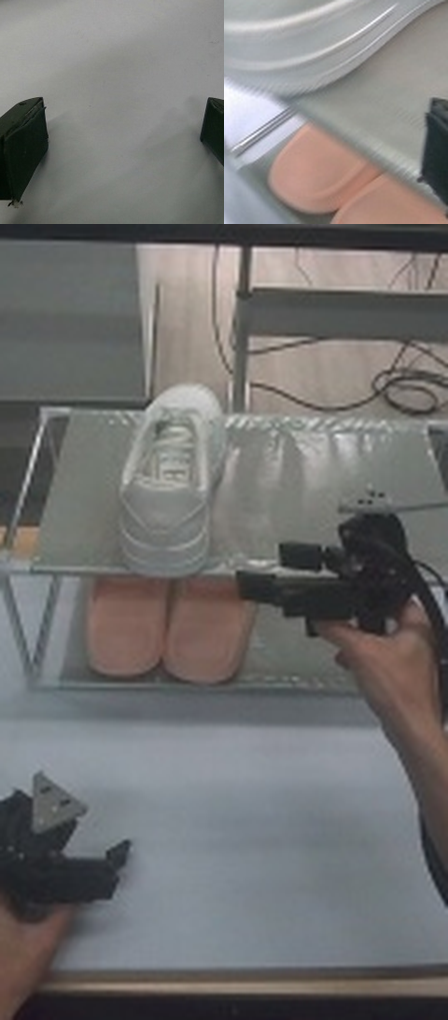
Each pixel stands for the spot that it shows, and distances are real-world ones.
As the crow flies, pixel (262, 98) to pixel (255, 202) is 16 centimeters.
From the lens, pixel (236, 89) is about 51 centimeters away.
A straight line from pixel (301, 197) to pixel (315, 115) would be 18 centimeters long.
